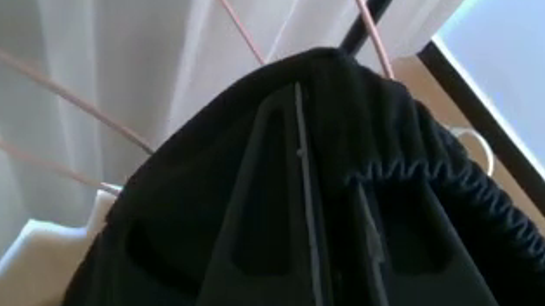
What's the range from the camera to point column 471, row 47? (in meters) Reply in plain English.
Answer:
The camera is separated from point column 471, row 47 by 1.695 m.
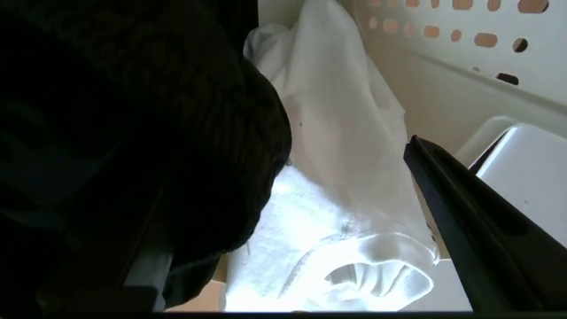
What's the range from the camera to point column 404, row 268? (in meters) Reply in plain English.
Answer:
The camera is separated from point column 404, row 268 by 0.239 m.
